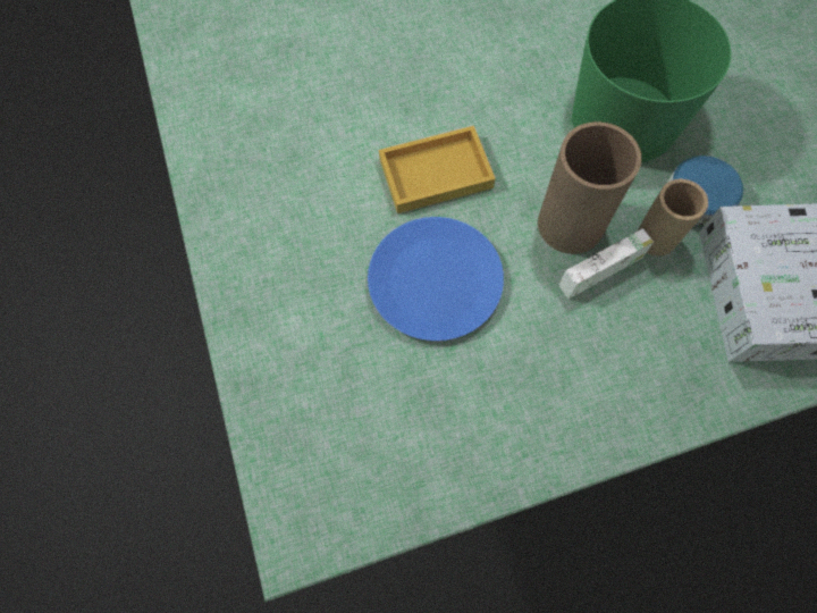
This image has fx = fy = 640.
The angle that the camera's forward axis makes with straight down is 22 deg.
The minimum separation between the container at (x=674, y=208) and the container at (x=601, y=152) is 38 mm.
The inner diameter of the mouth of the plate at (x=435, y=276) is 159 mm.
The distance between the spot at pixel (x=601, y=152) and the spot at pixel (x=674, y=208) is 122 mm.
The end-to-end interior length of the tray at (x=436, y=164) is 117 mm.
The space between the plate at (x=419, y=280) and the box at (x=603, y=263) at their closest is 67 mm.
